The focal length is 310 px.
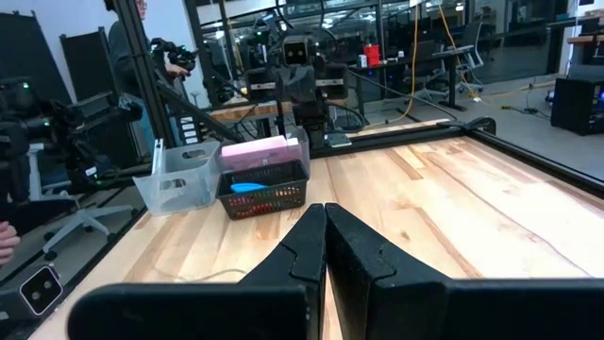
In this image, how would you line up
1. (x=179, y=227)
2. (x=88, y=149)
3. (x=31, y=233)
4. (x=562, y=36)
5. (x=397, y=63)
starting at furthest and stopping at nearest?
(x=562, y=36)
(x=397, y=63)
(x=31, y=233)
(x=88, y=149)
(x=179, y=227)

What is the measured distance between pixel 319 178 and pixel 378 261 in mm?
574

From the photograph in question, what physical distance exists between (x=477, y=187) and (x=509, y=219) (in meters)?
0.102

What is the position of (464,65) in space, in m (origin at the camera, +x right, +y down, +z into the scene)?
(2.341, -1.449, 4.341)

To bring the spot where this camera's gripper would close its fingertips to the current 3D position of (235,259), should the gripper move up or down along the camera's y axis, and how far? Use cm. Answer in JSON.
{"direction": "down", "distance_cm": 10.6}

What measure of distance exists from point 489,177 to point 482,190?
54 mm

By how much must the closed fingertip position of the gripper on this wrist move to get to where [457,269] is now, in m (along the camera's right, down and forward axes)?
(0.162, 0.094, 0.226)

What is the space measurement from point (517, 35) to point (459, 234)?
568.2 cm

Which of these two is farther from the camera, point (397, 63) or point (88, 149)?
point (397, 63)

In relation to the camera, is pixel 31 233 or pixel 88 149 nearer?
pixel 88 149

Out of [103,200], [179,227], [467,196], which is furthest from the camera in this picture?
[103,200]

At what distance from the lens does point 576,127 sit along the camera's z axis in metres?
2.682

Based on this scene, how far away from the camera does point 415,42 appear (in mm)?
3742

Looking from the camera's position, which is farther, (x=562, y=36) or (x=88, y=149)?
(x=562, y=36)

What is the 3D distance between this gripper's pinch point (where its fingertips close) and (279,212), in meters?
0.422

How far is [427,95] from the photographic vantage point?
15.237ft

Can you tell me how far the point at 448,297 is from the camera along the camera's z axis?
35mm

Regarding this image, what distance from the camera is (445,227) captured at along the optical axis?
410mm

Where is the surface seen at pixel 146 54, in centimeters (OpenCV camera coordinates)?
(-34.2, -25.2, 68.0)

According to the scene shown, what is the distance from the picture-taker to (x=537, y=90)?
4168 mm

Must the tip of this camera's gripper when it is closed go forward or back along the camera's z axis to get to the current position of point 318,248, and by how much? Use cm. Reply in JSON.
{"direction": "back", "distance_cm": 3.8}

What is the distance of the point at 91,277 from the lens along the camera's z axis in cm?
42.7

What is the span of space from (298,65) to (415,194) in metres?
0.306

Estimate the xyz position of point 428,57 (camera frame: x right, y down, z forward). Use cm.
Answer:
(160.1, -137.2, 380.3)

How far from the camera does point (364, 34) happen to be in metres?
4.153

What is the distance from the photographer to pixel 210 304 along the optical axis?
0.034 meters

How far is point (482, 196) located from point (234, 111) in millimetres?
1485
